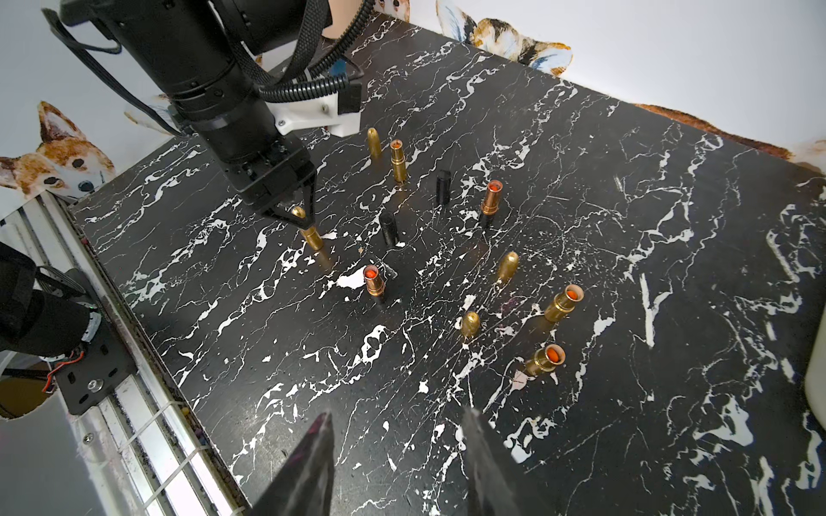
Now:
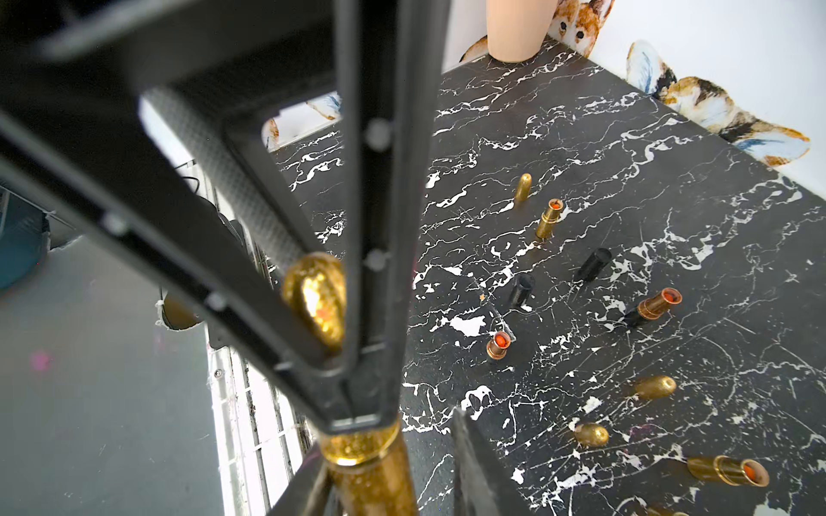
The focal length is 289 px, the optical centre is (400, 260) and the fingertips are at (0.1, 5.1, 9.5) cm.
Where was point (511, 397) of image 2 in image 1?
[404, 324]
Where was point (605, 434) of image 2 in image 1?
[475, 316]
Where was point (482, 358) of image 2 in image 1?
[371, 302]
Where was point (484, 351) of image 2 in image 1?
[370, 295]
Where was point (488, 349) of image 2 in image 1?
[369, 289]
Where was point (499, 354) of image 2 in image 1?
[378, 288]
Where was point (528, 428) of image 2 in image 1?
[423, 343]
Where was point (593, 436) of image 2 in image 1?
[469, 323]
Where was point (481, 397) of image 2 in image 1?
[378, 335]
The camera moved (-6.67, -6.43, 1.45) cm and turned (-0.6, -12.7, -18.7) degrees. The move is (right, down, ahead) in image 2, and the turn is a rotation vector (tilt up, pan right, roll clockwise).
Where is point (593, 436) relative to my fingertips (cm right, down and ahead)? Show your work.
Match in image 1: (469, 323)
Lens distortion: small, but non-square pixels can throw off triangulation
Depth by eye ≈ 26.6 cm
Right of the camera ≈ 17.8 cm
Down from the camera ≈ 15.1 cm
From the fingertips = (right, down, depth) - fingertips = (17.8, 15.1, 26.6) - (0.1, 5.1, 9.5) = (17.7, 10.0, 17.1) cm
Would closing now pinch that exact spot? no
